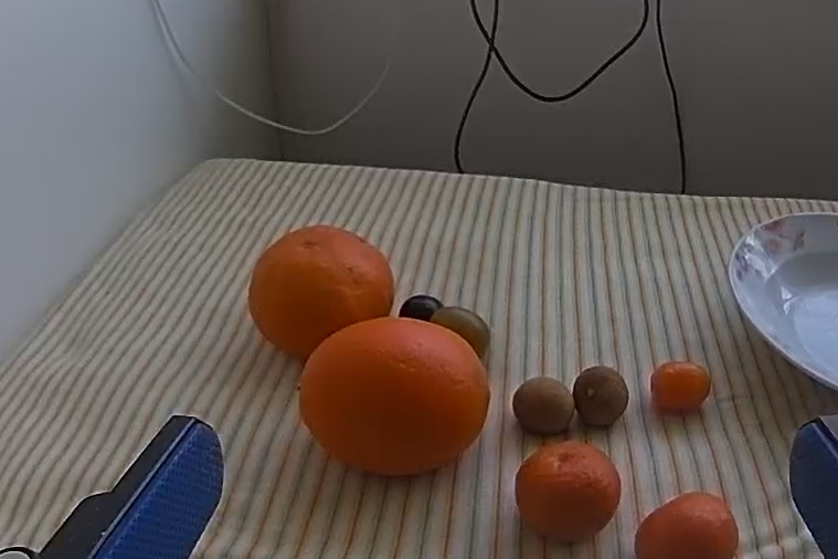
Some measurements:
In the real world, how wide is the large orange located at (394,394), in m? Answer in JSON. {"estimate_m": 0.075}
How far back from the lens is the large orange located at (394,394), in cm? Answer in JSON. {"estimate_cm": 24.3}
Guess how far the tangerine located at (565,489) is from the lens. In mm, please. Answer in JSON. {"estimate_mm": 229}
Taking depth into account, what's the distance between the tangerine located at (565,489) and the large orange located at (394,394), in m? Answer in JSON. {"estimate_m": 0.072}
